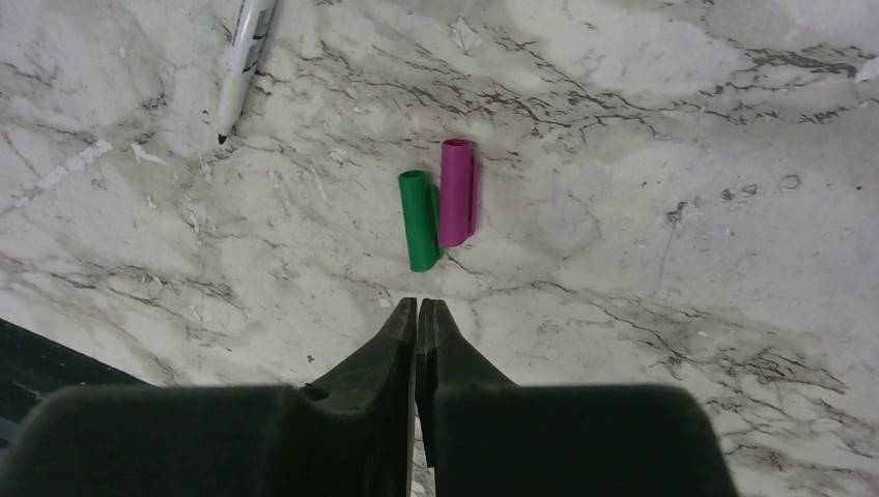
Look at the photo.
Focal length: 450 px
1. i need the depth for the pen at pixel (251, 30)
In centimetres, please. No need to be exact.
16 cm
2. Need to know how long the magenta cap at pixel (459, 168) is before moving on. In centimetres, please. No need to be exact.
4 cm
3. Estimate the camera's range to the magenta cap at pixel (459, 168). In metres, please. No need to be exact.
0.17 m
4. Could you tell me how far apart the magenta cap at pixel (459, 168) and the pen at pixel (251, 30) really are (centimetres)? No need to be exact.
9 cm
